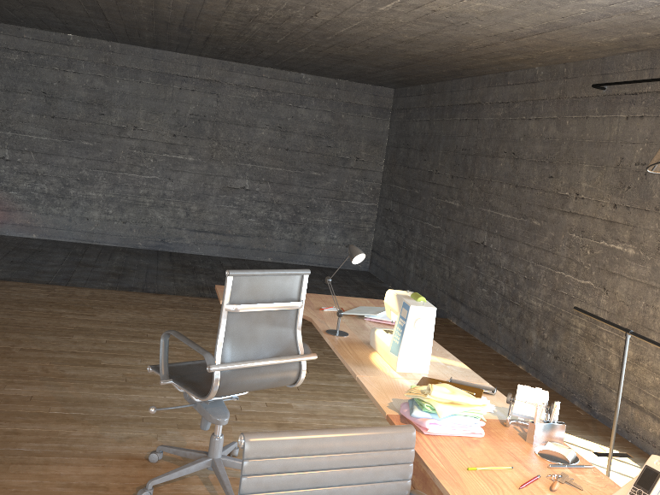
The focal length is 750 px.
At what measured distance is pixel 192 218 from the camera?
1007 centimetres

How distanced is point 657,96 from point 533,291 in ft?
6.51

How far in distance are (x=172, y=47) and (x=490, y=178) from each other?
14.4ft

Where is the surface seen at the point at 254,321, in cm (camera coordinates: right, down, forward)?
(-32, 31, 326)

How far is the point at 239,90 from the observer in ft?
32.6

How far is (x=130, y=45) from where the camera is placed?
9540 millimetres

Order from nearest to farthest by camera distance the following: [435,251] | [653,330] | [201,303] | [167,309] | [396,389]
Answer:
[396,389] → [653,330] → [167,309] → [201,303] → [435,251]

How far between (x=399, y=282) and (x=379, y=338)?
6.21m

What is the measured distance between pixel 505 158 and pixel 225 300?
436cm

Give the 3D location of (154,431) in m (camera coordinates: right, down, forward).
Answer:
(-0.90, 0.93, 4.03)

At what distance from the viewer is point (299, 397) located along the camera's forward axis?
190 inches

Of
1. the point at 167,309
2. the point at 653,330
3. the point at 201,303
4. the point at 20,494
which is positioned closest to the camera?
the point at 20,494

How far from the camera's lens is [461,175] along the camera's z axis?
25.6 feet

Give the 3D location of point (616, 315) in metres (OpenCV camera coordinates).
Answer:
(1.92, 0.46, 5.07)

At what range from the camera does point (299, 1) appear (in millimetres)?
4953

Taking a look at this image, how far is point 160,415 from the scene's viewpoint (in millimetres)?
4257

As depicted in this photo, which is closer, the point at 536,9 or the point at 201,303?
the point at 536,9

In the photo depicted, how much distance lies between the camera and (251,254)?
10.3m

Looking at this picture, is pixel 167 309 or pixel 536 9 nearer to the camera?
pixel 536 9

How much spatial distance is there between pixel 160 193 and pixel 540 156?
543 cm

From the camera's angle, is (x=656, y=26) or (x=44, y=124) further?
(x=44, y=124)

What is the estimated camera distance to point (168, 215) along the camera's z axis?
9996 mm

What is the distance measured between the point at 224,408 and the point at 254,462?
1721 mm
